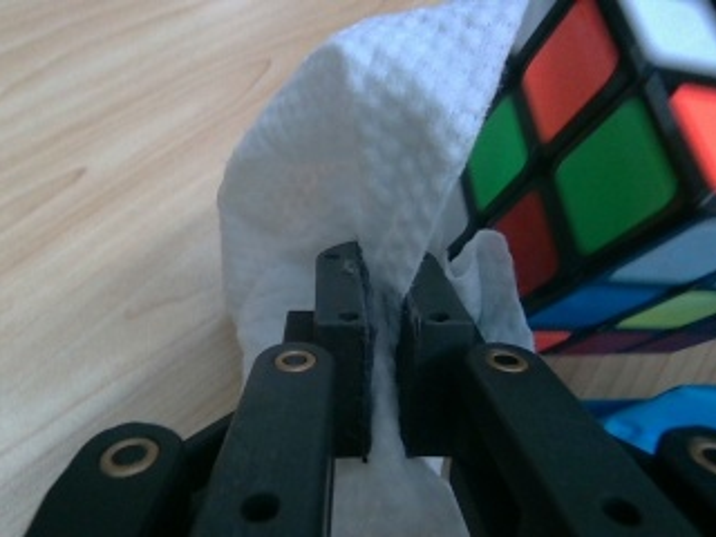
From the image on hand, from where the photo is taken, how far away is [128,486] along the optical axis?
51 millimetres

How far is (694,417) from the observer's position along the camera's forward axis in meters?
0.102

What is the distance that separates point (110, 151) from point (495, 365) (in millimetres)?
168

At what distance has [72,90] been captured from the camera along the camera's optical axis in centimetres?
18.8

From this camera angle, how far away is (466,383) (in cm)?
7.0

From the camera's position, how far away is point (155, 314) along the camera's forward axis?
0.507 feet

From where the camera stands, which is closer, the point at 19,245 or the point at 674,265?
the point at 674,265

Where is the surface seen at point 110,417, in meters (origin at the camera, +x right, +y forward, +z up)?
(-0.072, 0.137, -0.044)

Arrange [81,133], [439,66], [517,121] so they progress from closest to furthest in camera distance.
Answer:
[439,66] < [517,121] < [81,133]

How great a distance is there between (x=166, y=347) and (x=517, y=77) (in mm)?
123

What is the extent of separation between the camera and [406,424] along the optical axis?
0.081 metres

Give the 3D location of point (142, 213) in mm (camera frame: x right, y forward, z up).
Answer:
(-78, 170, 20)

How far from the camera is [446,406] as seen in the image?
0.079m

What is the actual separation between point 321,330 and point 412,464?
0.026 meters

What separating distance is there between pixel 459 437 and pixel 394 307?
2.5 cm

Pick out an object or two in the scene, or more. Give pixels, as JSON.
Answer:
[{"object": "white textured wipe", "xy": [356, 157]}]

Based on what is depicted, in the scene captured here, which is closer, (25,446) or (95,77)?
(25,446)

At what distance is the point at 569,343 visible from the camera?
0.344ft
